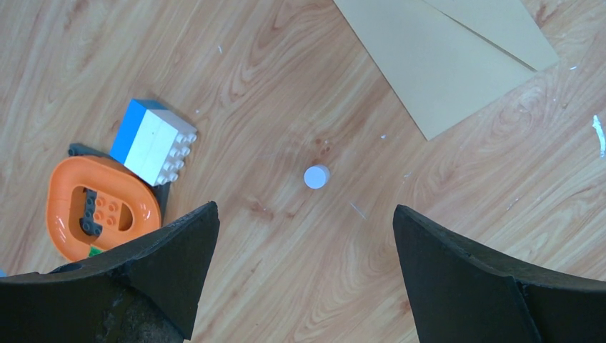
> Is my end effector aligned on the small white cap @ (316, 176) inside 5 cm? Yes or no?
no
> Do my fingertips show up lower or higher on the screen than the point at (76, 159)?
In the camera image, the fingertips appear lower than the point at (76, 159).
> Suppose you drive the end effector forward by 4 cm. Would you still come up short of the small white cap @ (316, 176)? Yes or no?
yes
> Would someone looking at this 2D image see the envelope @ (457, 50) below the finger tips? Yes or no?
No.
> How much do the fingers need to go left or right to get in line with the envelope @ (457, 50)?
My estimate is 12.0 cm right.
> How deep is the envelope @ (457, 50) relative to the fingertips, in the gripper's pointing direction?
Looks like 15.2 cm.
